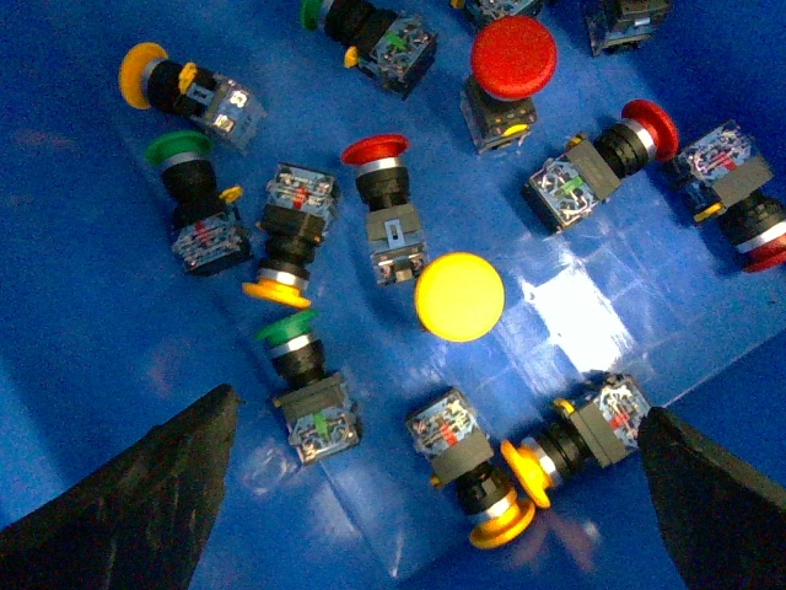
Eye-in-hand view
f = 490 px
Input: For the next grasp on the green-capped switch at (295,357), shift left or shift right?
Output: left
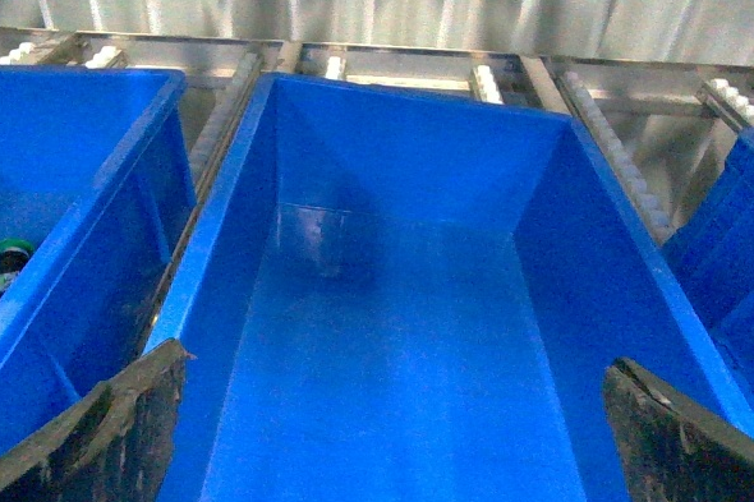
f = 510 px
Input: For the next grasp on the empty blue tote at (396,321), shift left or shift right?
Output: right
